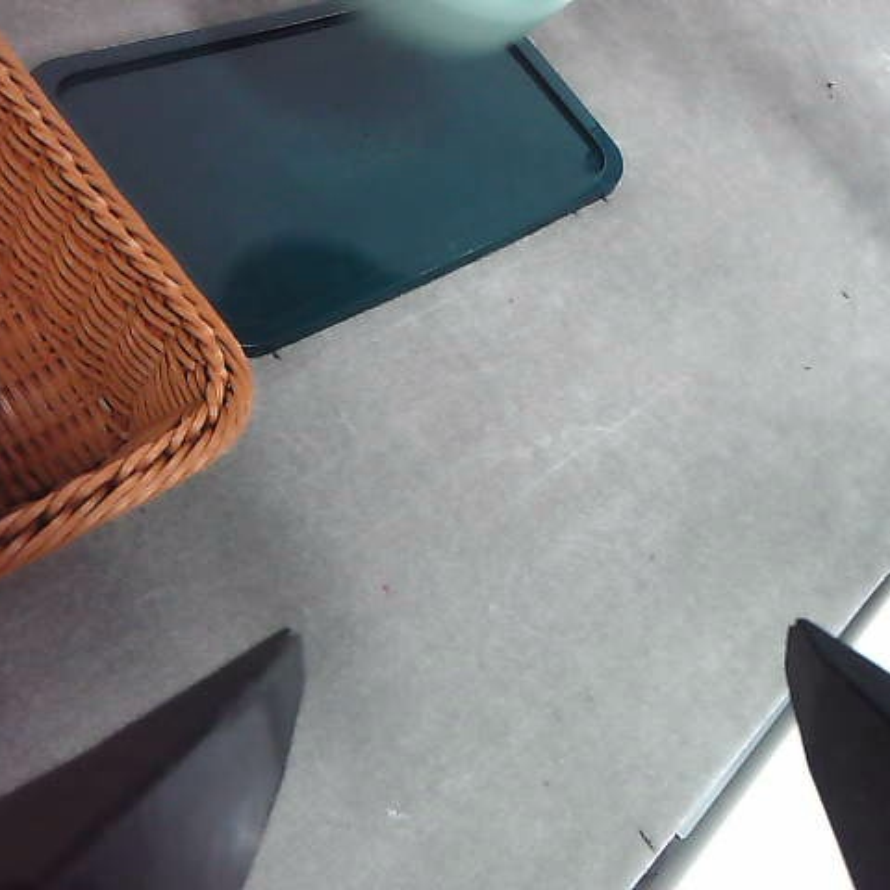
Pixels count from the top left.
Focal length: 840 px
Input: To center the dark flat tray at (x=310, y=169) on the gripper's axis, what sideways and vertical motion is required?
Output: 4.5 inches to the left, 2.1 inches up
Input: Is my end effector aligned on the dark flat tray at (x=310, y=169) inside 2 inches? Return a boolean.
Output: false
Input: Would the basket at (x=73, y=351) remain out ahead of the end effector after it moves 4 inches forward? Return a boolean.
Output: true
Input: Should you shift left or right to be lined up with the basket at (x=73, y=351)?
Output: left
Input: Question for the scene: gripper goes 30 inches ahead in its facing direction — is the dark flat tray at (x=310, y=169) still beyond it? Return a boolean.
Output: false
